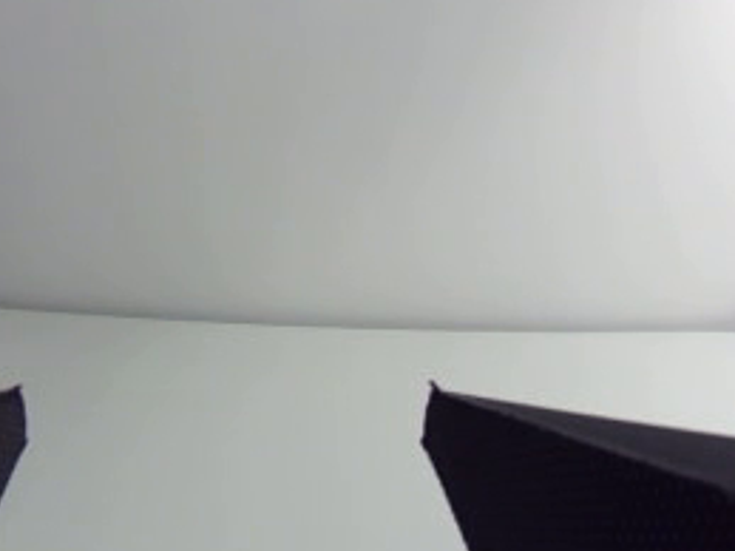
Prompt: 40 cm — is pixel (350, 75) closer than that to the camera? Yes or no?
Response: No

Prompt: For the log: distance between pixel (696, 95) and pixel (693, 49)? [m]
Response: Approximately 0.066 m

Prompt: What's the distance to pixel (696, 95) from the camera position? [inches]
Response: Approximately 33.2 in

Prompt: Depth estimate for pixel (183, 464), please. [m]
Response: Approximately 0.449 m

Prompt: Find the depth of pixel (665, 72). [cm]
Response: Approximately 82.4 cm

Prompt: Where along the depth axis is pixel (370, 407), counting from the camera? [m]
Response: Approximately 0.587 m

